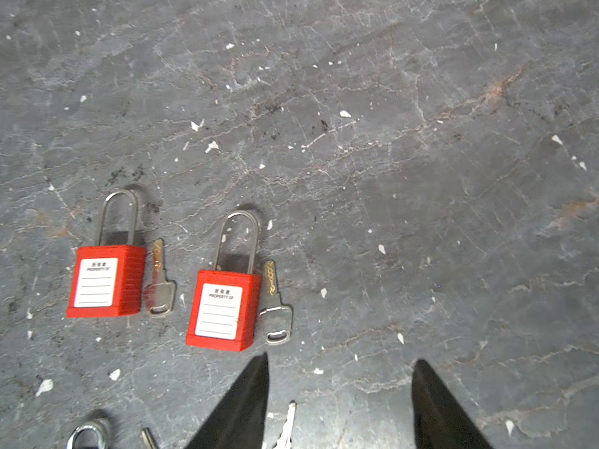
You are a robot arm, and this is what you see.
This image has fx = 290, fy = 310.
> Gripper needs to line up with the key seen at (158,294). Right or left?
left
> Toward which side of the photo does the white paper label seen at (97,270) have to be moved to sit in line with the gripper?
right
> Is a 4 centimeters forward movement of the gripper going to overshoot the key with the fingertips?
No
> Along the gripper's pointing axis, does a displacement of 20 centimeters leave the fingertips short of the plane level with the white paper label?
No
